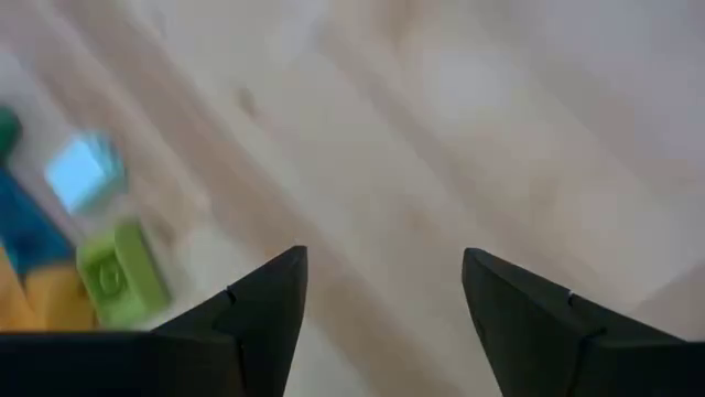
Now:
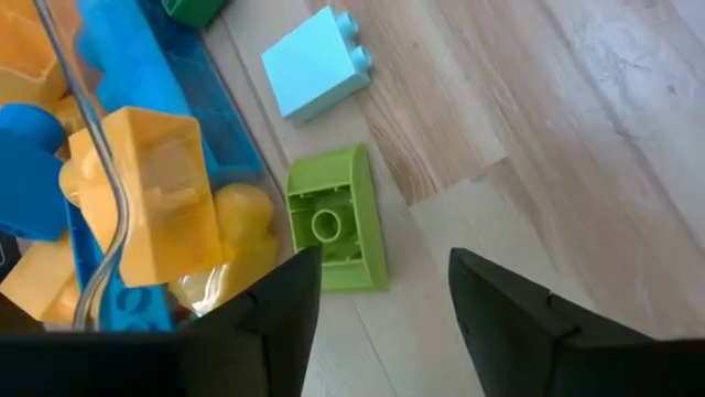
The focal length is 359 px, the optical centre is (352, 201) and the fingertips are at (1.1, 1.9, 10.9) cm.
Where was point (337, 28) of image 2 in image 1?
[89, 151]
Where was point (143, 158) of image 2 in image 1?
out of view
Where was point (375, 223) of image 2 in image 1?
[146, 268]
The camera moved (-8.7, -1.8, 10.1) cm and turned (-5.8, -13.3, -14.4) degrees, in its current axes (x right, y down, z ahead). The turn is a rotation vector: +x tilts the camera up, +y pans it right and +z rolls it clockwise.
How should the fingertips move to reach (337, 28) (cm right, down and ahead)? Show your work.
Same point in image 1: (89, 151)
Lens distortion: small
Corrected for the turn = (89, 151) rotated by (5.8, 13.3, 14.4) degrees = (217, 74)
Disparity in x = 217 - 337 = -120 px
Pixels from centre = 217 - 352 = -135 px
Depth = (focal length * move right - pixels from centre * move ahead) / disparity = (359 * (-8.7) - (-135) * 10.1) / (-120) = (-3123.3 - (-1363.5)) / (-120) = -1759.8 / (-120) = 14.7 cm
Right of the camera = (x - centre x) * depth / focal length = (337 - 352) * 14.7 / 359 = -0.6 cm
Down from the camera = (y - centre y) * depth / focal length = (28 - 201) * 14.7 / 359 = -7.1 cm
From the fingertips = (right, down, depth) - fingertips = (-0.6, -7.1, 14.7) - (1.1, 1.9, 10.9) = (-1.7, -9.0, 3.8) cm
Is that point where the fingertips would close? no
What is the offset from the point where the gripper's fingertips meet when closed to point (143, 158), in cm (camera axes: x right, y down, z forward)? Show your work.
Same point in image 1: out of view, so can't triangulate
Depth by eye ~ 12.6 cm
Right of the camera = (x - centre x) * depth / focal length = (143 - 352) * 12.6 / 359 = -7.3 cm
Down from the camera = (y - centre y) * depth / focal length = (158 - 201) * 12.6 / 359 = -1.5 cm
From the fingertips = (right, down, depth) - fingertips = (-7.3, -1.5, 12.6) - (1.1, 1.9, 10.9) = (-8.4, -3.4, 1.7) cm
Is that point where the fingertips would close? no
